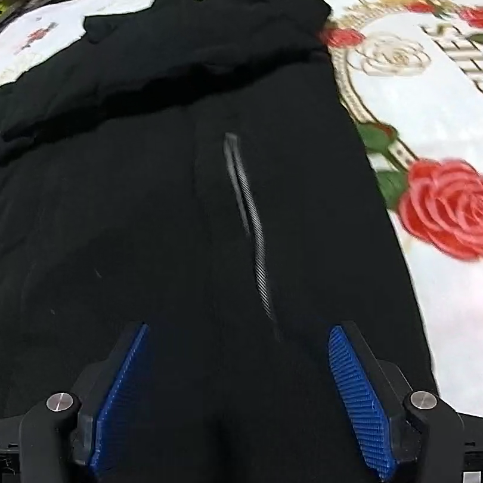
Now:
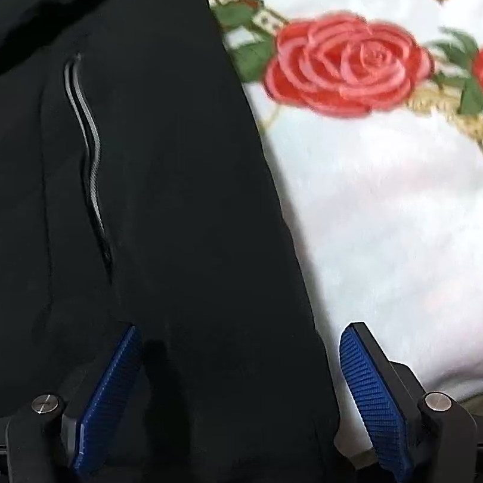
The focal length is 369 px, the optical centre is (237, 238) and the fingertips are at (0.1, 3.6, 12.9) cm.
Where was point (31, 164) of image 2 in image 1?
[186, 233]
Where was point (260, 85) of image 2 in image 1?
[396, 215]
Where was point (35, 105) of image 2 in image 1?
[188, 173]
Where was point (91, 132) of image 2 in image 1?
[253, 223]
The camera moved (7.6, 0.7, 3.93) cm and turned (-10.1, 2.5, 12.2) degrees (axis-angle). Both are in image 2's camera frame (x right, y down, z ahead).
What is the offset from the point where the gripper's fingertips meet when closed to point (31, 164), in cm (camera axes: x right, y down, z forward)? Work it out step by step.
Match in image 1: (186, 233)
Lens distortion: too large to triangulate
Depth: about 19.0 cm
Right of the camera: about -12.2 cm
Down from the camera: about -4.4 cm
From the fingertips = (right, down, depth) - fingertips = (-12.2, -4.4, 19.0) - (0.1, 3.6, 12.9) = (-12.3, -8.0, 6.1) cm
Between the fingers? no
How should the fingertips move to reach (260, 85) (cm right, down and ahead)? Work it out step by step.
Match in image 1: (396, 215)
Lens distortion: too large to triangulate
Depth: about 19.2 cm
Right of the camera: about 1.3 cm
Down from the camera: about -8.5 cm
From the fingertips = (right, down, depth) - fingertips = (1.3, -8.5, 19.2) - (0.1, 3.6, 12.9) = (1.2, -12.1, 6.3) cm
Between the fingers? no
